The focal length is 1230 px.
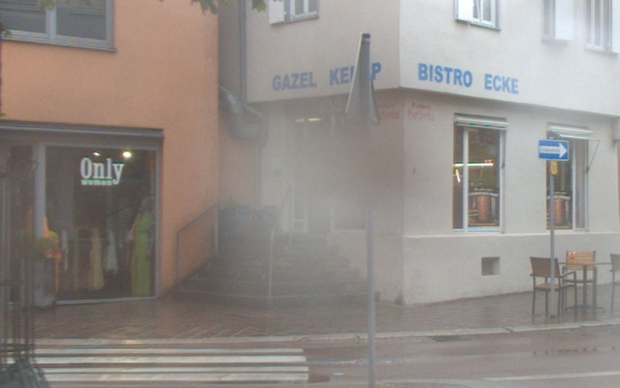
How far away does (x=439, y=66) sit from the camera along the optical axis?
2085cm

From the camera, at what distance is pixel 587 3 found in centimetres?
2431

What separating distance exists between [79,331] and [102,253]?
20.6ft

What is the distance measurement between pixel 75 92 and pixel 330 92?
4236mm

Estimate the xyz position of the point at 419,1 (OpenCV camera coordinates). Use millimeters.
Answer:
(1802, -3038, 20471)

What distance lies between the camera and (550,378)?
1180 cm

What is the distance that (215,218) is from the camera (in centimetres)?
2281

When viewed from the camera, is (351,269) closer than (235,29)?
Yes

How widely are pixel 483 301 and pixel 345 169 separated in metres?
3.36

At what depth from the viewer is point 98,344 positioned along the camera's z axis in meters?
16.5

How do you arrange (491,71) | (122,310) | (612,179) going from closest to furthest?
(122,310), (491,71), (612,179)

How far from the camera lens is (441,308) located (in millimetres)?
21063

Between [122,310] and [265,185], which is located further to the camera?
[265,185]

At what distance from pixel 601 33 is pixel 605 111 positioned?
156cm

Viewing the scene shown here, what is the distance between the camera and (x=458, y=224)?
2489cm

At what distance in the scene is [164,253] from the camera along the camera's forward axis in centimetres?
2229

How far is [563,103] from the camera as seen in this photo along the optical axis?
23.6 m

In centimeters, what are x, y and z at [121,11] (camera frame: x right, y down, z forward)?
(-318, -296, 2177)

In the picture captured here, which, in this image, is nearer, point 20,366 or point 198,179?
point 20,366

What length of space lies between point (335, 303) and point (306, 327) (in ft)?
9.86

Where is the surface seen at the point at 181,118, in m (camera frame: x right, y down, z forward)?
(-2.24, -1.26, 22.42)

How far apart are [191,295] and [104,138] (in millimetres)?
2943

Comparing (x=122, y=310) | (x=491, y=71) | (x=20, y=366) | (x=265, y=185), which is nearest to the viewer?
(x=20, y=366)
